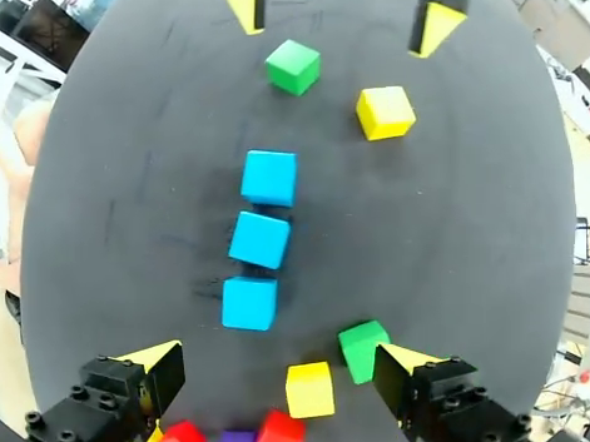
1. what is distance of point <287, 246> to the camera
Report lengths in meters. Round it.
0.19 meters
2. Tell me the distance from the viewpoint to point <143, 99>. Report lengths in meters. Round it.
0.21 meters
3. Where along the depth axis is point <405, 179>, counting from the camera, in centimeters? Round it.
19 centimeters
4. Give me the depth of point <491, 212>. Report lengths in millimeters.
183 millimeters
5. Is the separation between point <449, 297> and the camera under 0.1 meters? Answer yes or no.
no
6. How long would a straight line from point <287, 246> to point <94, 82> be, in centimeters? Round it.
31 centimeters
